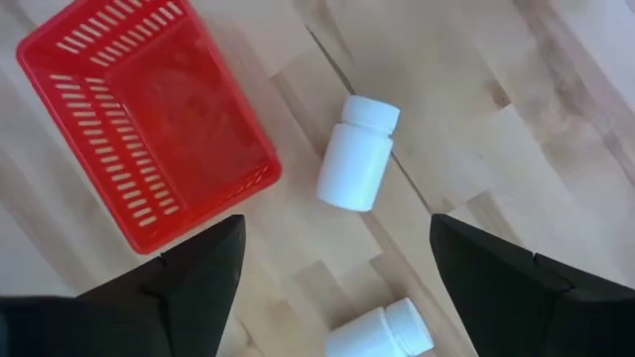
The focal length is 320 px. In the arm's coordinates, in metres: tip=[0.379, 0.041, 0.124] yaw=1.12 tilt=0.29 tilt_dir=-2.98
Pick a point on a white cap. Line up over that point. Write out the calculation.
White cap: pixel (369, 113)
Where the gripper would land: (359, 188)
Offset right in the picture ≈ 0.006 m
Offset up in the picture ≈ 0.046 m
Picture right, in the arm's axes = (cos(yaw), sin(yaw)) = (cos(1.12), sin(1.12)) = (0.436, 0.900)
Picture up, in the arm's axes = (-sin(yaw), cos(yaw)) = (-0.900, 0.436)
Move = offset right × picture right + offset up × picture up = 0.006 × (0.436, 0.900) + 0.046 × (-0.900, 0.436) = (-0.039, 0.025) m
Target = tip + move = (0.379, 0.041) + (-0.039, 0.025) = (0.340, 0.066) m
Length of the move = √((-0.039)² + 0.025²) = 0.046 m
Lined up before the move (within 0.02 m)? 0.046 ≥ 0.02, so no
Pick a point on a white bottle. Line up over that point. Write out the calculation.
White bottle: pixel (360, 145)
Where the gripper would land: (359, 188)
Offset right in the picture ≈ 0.000 m
Offset up in the picture ≈ 0.027 m
Picture right, in the arm's axes = (cos(yaw), sin(yaw)) = (cos(1.12), sin(1.12)) = (0.436, 0.900)
Picture up, in the arm's axes = (-sin(yaw), cos(yaw)) = (-0.900, 0.436)
Move = offset right × picture right + offset up × picture up = 0.000 × (0.436, 0.900) + 0.027 × (-0.900, 0.436) = (-0.024, 0.012) m
Target = tip + move = (0.379, 0.041) + (-0.024, 0.012) = (0.355, 0.053) m
Length of the move = √((-0.024)² + 0.012²) = 0.027 m
Lined up before the move (within 0.02 m)? 0.027 ≥ 0.02, so no
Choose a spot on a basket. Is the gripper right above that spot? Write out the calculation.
Basket: pixel (122, 62)
Where the gripper would land: (359, 188)
Offset right in the picture ≈ -0.185 m
Offset up in the picture ≈ 0.088 m
Picture right, in the arm's axes = (cos(yaw), sin(yaw)) = (cos(1.12), sin(1.12)) = (0.436, 0.900)
Picture up, in the arm's axes = (-sin(yaw), cos(yaw)) = (-0.900, 0.436)
Move = offset right × picture right + offset up × picture up = -0.185 × (0.436, 0.900) + 0.088 × (-0.900, 0.436) = (-0.160, -0.128) m
Target = tip + move = (0.379, 0.041) + (-0.160, -0.128) = (0.219, -0.087) m
Length of the move = √((-0.160)² + (-0.128)²) = 0.205 m
Lined up (within 0.02 m)? 0.205 ≥ 0.02, so no
